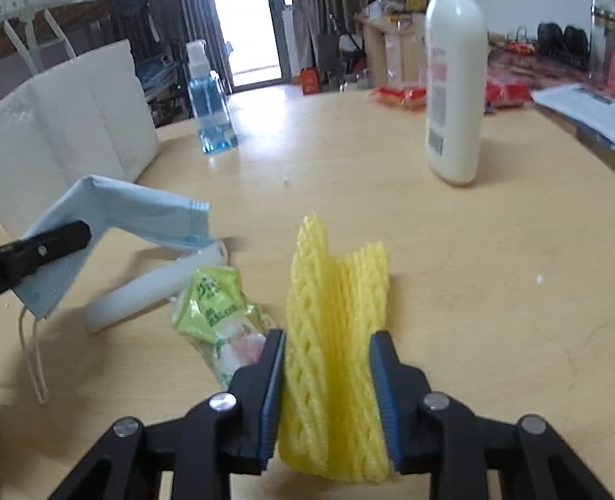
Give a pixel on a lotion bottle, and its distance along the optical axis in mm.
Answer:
(455,81), 182 mm

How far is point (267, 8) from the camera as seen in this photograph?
2.857 m

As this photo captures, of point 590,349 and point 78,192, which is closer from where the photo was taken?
point 590,349

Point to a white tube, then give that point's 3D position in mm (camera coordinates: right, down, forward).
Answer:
[150,292], at (-97, 26, 188)

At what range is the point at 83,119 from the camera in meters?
0.238

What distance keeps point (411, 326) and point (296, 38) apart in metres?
3.596

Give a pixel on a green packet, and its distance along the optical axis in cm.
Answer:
[217, 305], 13.5 cm

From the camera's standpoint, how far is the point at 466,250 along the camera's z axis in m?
0.185

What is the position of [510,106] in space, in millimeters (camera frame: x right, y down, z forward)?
(275, -200, 361)

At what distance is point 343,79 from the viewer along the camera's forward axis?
287.8 cm

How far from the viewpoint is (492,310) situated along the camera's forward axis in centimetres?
15.1

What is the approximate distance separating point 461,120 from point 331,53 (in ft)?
10.178

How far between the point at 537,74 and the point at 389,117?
48.6cm

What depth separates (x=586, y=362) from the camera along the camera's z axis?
0.373 feet

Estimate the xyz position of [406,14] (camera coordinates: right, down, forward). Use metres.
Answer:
(0.701, -1.757, 1.924)

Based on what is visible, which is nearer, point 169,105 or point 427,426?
point 427,426

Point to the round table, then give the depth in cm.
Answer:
(571, 275), 15.3 cm

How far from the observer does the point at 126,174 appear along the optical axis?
31.3 cm

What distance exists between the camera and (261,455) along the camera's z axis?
6.2 centimetres

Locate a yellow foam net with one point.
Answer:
[336, 319]

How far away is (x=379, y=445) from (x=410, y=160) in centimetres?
24.1

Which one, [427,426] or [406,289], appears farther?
[406,289]
